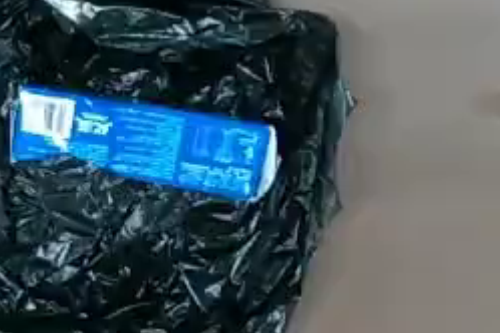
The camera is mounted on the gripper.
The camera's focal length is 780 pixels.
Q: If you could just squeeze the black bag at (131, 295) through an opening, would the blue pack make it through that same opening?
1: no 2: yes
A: 2
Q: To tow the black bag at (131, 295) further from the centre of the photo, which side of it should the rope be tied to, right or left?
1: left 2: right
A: 1
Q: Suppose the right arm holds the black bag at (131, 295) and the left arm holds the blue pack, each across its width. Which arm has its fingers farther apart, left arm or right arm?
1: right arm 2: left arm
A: 1
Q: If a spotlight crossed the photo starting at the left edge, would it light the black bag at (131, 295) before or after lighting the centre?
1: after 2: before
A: 2
